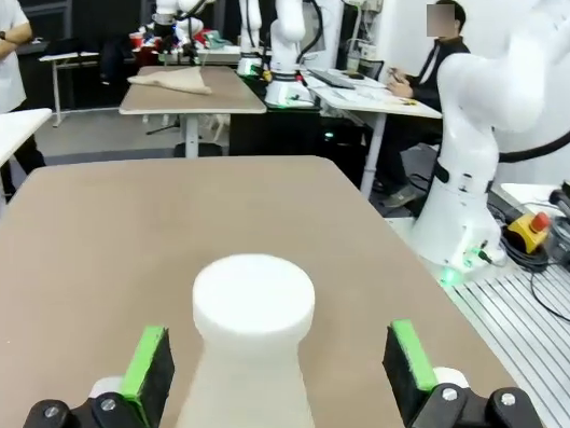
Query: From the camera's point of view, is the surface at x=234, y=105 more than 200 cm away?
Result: No.
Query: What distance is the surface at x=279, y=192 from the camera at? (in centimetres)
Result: About 63 cm.
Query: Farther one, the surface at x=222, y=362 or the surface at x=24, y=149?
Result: The surface at x=24, y=149.
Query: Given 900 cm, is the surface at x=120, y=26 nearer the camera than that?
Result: Yes.
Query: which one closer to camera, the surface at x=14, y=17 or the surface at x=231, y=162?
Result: The surface at x=231, y=162.
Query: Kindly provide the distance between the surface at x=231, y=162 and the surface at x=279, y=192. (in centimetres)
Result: About 15 cm.
